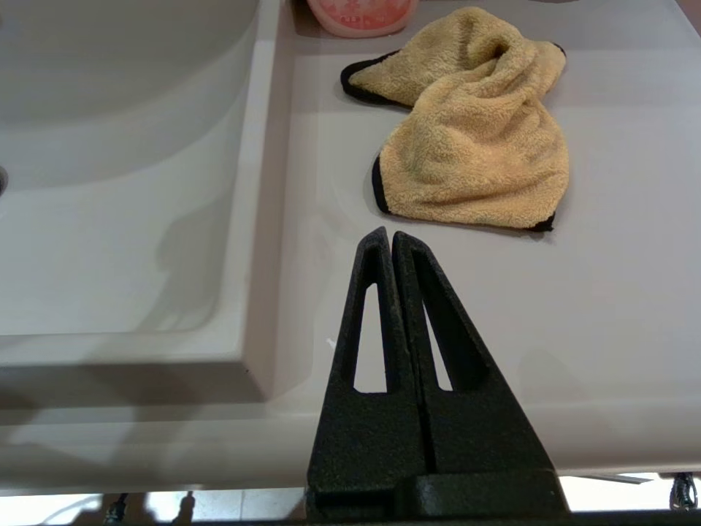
What's the range from the camera to the counter at (x=621, y=307), in centimetres? Leave out the unit. -> 27.8
Need depth of the towel at (x=475, y=139) from the camera. Give it in centimetres. Leave out the unit. -> 30.8
From this vantage point, how far off is the spot at (x=621, y=275), in centimetres? Leave out the unit. -> 28.9
depth of the spot at (x=683, y=124)
Give it in centimetres. Leave out the unit. -> 35.4
From where the camera is, is the spot at (x=347, y=40) the more distant one compared to the spot at (x=458, y=272)? -> Yes.
Find the distance between the spot at (x=535, y=79) and the camera. Give it in centimetres. Leave out the unit. -> 31.8
Looking at this photo, what's the depth of the spot at (x=215, y=89), in centimetres? Leave out the unit. -> 40.6
